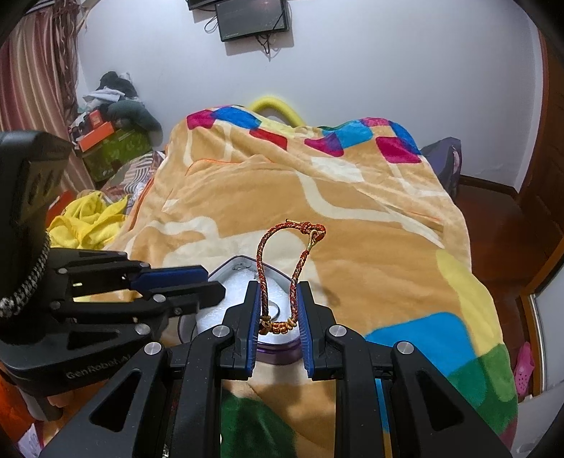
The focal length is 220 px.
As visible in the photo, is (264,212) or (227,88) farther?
(227,88)

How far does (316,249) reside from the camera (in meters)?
0.228

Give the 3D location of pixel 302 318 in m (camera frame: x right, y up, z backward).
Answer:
(0.009, -0.040, -0.094)

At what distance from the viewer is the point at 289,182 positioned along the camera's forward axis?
0.294 m

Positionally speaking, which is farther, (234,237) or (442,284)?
(234,237)

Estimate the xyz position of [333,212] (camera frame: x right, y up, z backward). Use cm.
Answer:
(6.0, 1.9, -25.6)

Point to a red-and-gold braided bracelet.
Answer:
(262, 255)

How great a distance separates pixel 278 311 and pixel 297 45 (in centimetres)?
136.8

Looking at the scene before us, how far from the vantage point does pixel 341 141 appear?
0.600 meters

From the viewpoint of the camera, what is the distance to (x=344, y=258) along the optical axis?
0.215 m

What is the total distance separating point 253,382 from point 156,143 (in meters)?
1.959

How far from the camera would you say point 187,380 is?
0.168 ft

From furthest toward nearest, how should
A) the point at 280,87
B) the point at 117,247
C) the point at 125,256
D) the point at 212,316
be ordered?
the point at 280,87
the point at 117,247
the point at 212,316
the point at 125,256

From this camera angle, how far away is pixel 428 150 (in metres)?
1.078

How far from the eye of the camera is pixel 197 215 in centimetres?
27.9

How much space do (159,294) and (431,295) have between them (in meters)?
0.213

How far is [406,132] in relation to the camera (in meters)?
0.543

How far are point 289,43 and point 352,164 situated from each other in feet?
3.278
